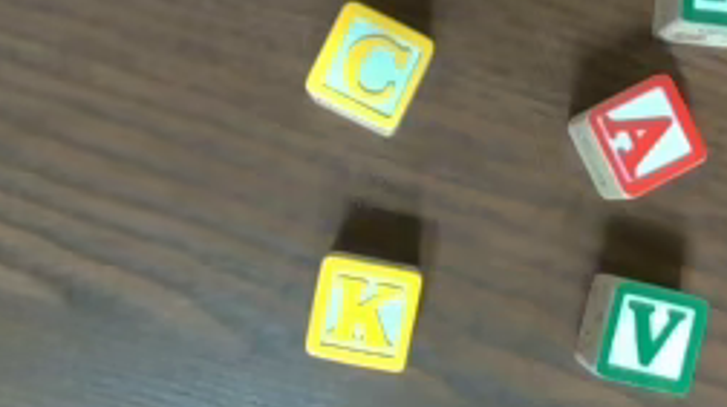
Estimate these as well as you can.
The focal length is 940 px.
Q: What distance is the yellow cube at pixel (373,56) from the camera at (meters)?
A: 0.276
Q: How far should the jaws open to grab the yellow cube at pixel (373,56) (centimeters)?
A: 2.9
